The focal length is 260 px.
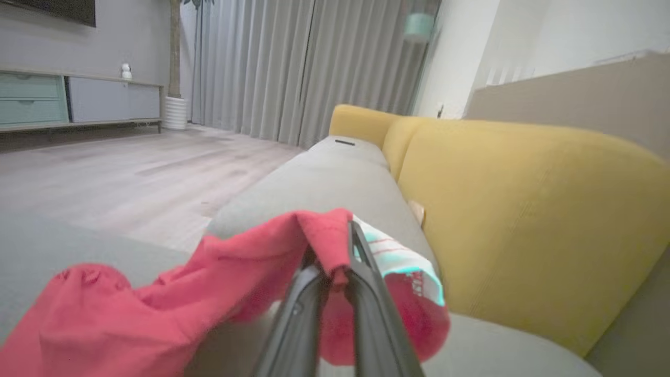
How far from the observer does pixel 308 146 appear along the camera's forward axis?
368.3 centimetres

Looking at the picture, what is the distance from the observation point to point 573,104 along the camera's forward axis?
75.2 centimetres

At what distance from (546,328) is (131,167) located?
84.89 inches

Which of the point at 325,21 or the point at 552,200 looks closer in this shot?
the point at 552,200

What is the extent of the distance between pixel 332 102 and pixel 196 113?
1.964 m

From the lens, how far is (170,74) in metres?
2.813

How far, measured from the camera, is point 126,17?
2.330 m

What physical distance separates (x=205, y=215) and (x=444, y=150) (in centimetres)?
111.0

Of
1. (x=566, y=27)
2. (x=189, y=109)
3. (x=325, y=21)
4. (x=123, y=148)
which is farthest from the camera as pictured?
(x=189, y=109)

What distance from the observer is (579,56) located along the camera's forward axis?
108.3 centimetres

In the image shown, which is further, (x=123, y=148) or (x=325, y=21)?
(x=325, y=21)

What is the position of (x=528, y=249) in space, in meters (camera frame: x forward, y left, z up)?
(0.452, -0.344, -0.072)

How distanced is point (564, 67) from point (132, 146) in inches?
113.51

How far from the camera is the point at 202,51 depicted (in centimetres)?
337.8

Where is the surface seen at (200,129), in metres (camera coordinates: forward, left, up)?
(3.391, 1.785, 1.062)

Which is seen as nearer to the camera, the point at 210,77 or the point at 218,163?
the point at 218,163

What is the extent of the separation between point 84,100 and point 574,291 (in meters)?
2.822

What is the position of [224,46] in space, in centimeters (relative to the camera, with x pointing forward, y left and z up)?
(333.6, 145.5, 213.4)

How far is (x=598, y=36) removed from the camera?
0.994m

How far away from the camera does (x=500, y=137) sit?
59.5 centimetres

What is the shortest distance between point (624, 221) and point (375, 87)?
335.2cm

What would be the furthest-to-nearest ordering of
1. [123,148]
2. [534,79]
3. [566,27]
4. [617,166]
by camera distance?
[123,148] → [566,27] → [534,79] → [617,166]

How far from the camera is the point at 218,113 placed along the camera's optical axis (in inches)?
142.88
